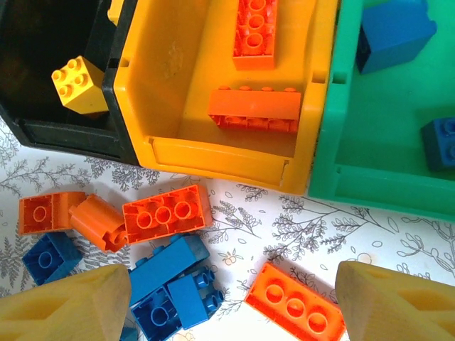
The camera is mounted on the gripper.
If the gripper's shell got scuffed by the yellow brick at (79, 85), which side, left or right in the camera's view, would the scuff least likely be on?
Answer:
Right.
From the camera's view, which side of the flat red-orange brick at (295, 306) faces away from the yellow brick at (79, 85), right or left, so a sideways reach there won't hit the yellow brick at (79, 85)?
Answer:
Right.
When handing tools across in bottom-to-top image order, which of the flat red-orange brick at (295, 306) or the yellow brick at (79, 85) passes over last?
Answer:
The yellow brick.
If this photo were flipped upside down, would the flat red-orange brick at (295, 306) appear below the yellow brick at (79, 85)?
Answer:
No.
